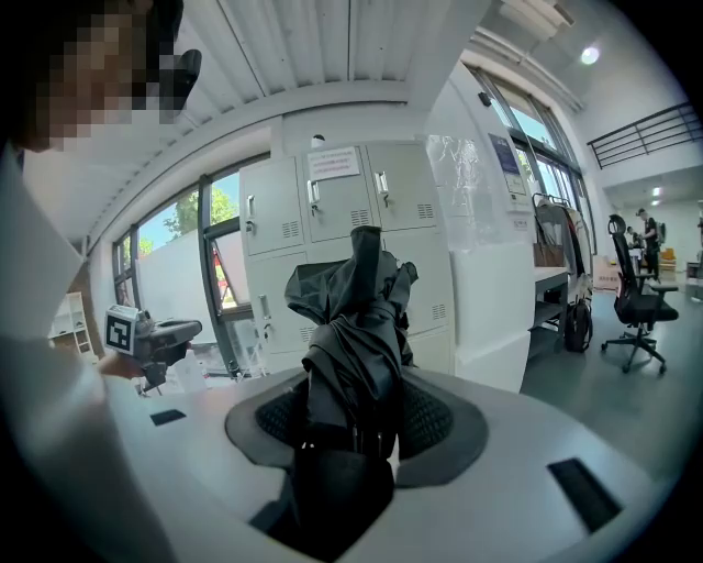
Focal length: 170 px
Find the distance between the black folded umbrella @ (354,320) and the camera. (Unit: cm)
9.8 cm
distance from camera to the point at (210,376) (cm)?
142.1 cm
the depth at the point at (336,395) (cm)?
8.2 cm
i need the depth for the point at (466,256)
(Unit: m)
0.674 m
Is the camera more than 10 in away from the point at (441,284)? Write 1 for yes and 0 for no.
1
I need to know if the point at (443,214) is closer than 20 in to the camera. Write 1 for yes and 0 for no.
0
